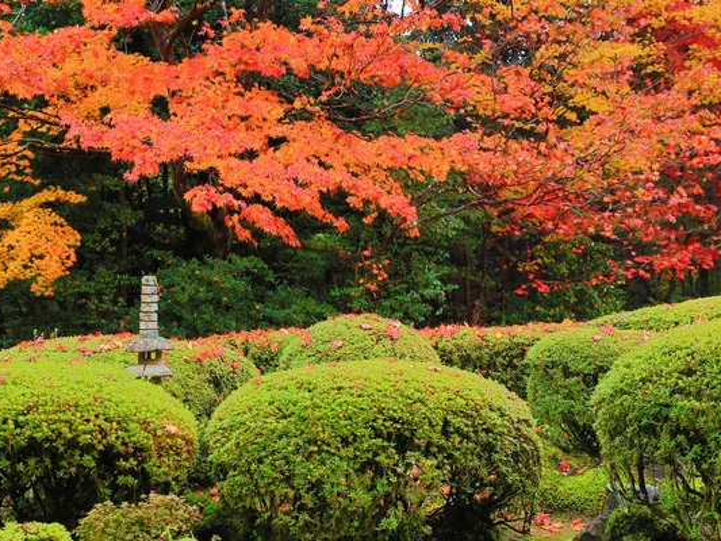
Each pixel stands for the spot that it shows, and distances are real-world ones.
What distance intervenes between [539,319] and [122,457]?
1106cm

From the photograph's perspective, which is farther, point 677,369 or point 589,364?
point 589,364

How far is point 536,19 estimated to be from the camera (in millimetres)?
12216

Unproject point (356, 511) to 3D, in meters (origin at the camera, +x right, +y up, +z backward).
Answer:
(-0.02, -1.11, -3.49)

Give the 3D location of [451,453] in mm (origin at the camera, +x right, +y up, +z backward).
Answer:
(428, -866, -3585)

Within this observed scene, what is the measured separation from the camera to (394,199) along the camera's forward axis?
9.85 meters

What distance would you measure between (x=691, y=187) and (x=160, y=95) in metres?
9.75

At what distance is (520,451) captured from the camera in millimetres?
3786

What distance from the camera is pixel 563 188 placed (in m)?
11.4

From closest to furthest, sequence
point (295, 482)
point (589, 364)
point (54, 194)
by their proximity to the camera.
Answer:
1. point (295, 482)
2. point (589, 364)
3. point (54, 194)

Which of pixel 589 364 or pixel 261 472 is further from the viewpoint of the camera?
pixel 589 364

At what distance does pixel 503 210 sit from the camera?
42.8 ft

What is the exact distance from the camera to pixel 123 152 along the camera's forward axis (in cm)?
848

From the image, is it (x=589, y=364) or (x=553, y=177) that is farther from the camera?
(x=553, y=177)

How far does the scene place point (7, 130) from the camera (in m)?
10.5

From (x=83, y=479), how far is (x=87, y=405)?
0.37m

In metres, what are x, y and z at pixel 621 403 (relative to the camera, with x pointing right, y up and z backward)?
(1.20, -0.61, -3.51)

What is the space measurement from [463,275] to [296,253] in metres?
3.85

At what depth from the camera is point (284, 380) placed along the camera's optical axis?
12.5ft

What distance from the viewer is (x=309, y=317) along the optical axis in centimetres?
1068

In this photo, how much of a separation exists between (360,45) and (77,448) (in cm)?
711

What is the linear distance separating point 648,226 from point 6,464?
11.3 m

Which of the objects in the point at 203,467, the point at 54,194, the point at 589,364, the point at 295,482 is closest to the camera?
the point at 295,482
